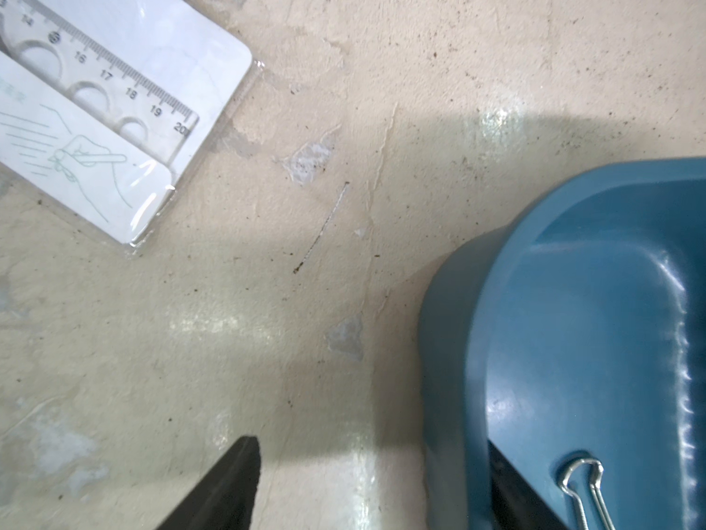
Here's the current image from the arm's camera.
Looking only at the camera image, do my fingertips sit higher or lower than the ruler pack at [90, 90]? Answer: lower
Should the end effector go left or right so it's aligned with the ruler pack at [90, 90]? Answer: left
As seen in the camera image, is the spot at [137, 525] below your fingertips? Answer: yes
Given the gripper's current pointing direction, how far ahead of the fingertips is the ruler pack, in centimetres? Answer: 5.7 centimeters
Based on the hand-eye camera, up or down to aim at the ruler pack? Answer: up
